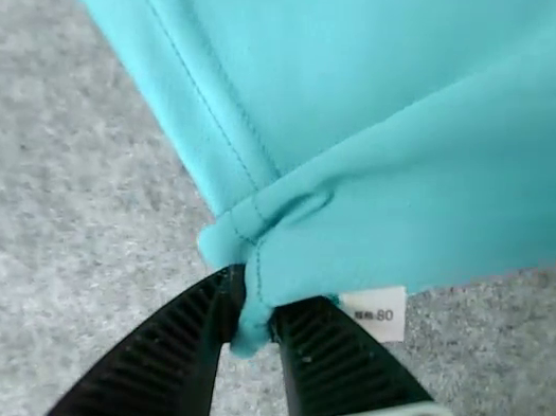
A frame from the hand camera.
<question>the surface at (4, 346) or the surface at (307, 16) nearer to camera
Reply in plain English.</question>
<answer>The nearer to the camera, of the surface at (4, 346) and the surface at (307, 16), is the surface at (307, 16).</answer>
<question>In the actual world, the surface at (389, 233) is how far from the surface at (343, 95) in millimeters? Reply in plain English.</question>
<answer>In the real scene, the surface at (389, 233) and the surface at (343, 95) are separated by 36 mm, point to point.</answer>
<question>Determine the distance from the surface at (307, 16) to the surface at (4, 346). In millimeters, please. Reply in plain English.</question>
<answer>Straight-line distance, the surface at (307, 16) to the surface at (4, 346): 130 mm.</answer>
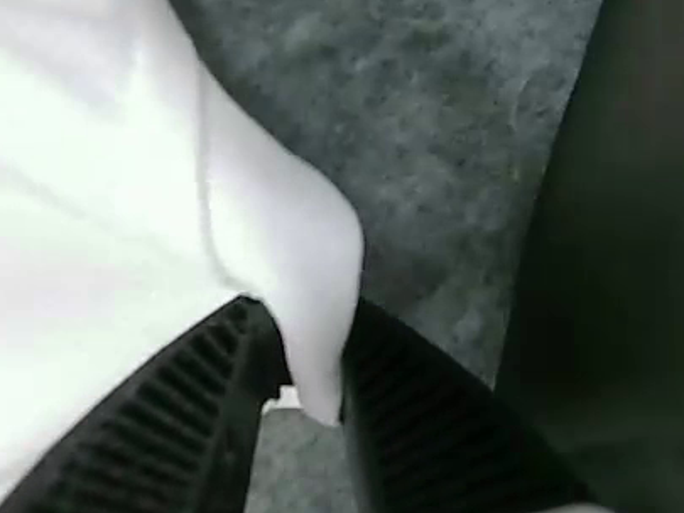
<question>In the actual world, the surface at (178, 142) is how far from the surface at (559, 134) in millimeters? Reply in plain English.</question>
<answer>In the real scene, the surface at (178, 142) and the surface at (559, 134) are separated by 63 mm, point to point.</answer>
<question>Determine the distance from the surface at (141, 301) to the surface at (284, 140). In millimeters, please. Reply in plain English.</question>
<answer>Straight-line distance, the surface at (141, 301) to the surface at (284, 140): 39 mm.</answer>
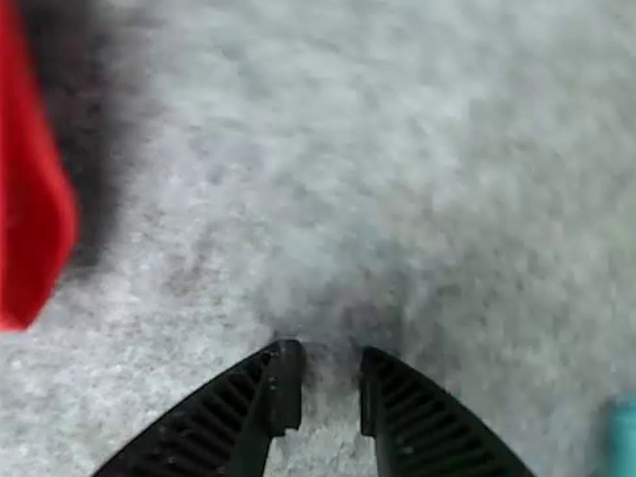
<question>In the actual world, the surface at (300, 247) is how far from the surface at (343, 256) in millimeters? Reply in plain English.</question>
<answer>In the real scene, the surface at (300, 247) and the surface at (343, 256) are separated by 10 mm, point to point.</answer>
<question>Determine the distance from the surface at (86, 379) to the surface at (342, 459). In millimeters, please. Reply in plain English.</question>
<answer>Straight-line distance, the surface at (86, 379) to the surface at (342, 459): 64 mm.</answer>
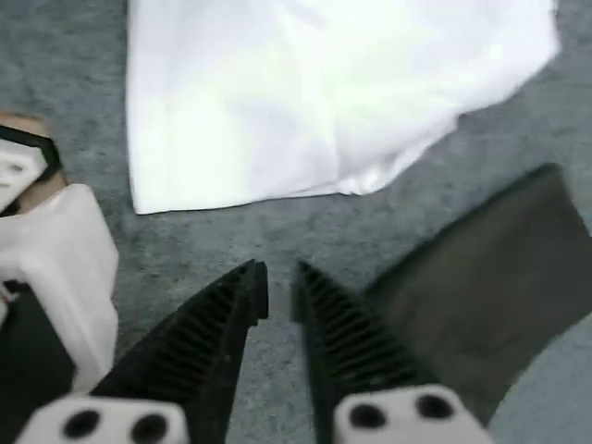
<question>In the actual world, the surface at (134, 282) is how far from the surface at (68, 75) in millimeters? Reply in plain English.</question>
<answer>In the real scene, the surface at (134, 282) and the surface at (68, 75) are separated by 108 mm, point to point.</answer>
<question>Determine the distance from the surface at (305, 383) to the surface at (480, 37). In millimeters, please. Reply in plain English.</question>
<answer>Straight-line distance, the surface at (305, 383) to the surface at (480, 37): 247 mm.</answer>
